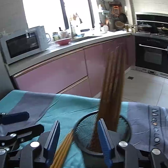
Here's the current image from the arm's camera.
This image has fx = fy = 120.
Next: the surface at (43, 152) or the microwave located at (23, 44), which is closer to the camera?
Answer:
the surface at (43, 152)
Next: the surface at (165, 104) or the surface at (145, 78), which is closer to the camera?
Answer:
the surface at (165, 104)
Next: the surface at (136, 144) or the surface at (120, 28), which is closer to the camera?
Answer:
the surface at (136, 144)
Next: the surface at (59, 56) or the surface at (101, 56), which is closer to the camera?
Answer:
the surface at (59, 56)
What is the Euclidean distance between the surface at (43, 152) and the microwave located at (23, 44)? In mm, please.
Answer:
981mm
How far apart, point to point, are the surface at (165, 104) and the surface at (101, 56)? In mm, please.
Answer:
1072mm
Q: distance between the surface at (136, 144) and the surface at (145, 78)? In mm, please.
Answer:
1947mm
